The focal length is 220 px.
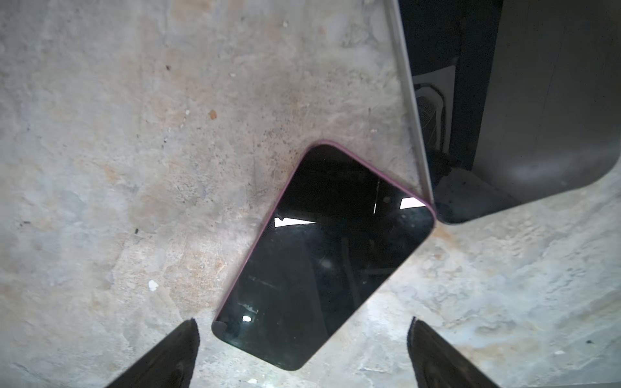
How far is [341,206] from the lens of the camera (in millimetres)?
110

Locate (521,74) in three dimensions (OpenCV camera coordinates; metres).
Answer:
(0.079, -0.045, 0.078)

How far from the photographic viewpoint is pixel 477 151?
3.54 inches

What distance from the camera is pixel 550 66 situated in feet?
0.250

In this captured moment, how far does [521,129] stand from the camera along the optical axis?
8.5 cm

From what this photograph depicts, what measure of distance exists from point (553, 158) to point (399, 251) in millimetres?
70

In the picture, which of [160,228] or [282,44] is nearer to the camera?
[282,44]

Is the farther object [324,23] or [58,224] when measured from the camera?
[58,224]

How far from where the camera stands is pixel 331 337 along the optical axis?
0.152 m

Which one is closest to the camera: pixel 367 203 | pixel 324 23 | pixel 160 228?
pixel 324 23

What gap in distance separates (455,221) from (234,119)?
0.114 m

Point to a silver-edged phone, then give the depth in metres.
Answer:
(538, 100), 0.081 metres

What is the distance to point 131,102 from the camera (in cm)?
10.2

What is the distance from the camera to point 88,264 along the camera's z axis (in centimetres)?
14.5

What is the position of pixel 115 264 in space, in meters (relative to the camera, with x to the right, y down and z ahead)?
(-0.121, 0.034, 0.144)

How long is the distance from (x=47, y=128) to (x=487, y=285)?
0.820 ft

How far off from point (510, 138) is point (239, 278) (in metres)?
0.148

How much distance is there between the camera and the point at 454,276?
0.408 feet
